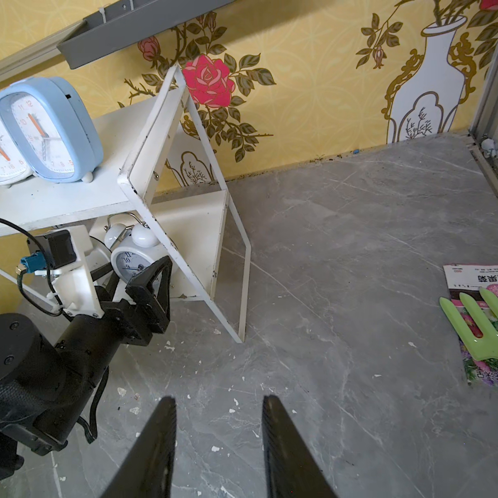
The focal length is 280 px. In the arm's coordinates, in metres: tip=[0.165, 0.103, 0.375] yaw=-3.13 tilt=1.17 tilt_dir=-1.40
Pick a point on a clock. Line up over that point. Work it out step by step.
Clock: at (47, 121)
Going straight down, the gripper lands at: (313, 473)
Gap right in the picture ≈ -0.168 m
Gap up in the picture ≈ 0.242 m
Picture right, in the arm's axes = (cos(yaw), sin(yaw)) = (cos(-3.13), sin(-3.13)) = (-1.000, -0.012)
Picture up, in the arm's axes = (-sin(yaw), cos(yaw)) = (0.012, -1.000)
Move = gap right × picture right + gap up × picture up = -0.168 × (-1.000, -0.012) + 0.242 × (0.012, -1.000) = (0.171, -0.240) m
Goal = tip + move = (0.165, 0.103) + (0.171, -0.240) = (0.336, -0.137) m
Distance to move = √(0.171² + (-0.240)²) = 0.295 m
Lined up before the move (within 0.02 m)? 0.295 ≥ 0.02, so no
